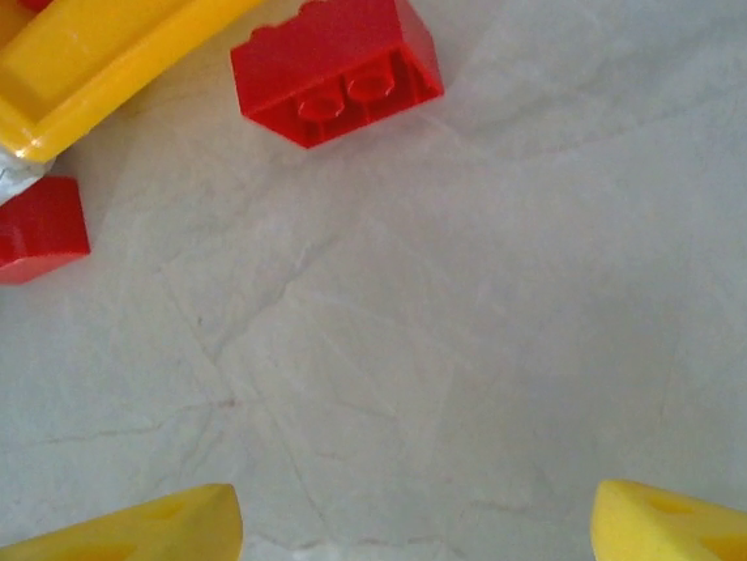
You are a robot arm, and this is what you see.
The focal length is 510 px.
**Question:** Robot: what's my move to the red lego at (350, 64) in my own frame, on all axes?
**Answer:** left: 15 mm / up: 72 mm / forward: 69 mm

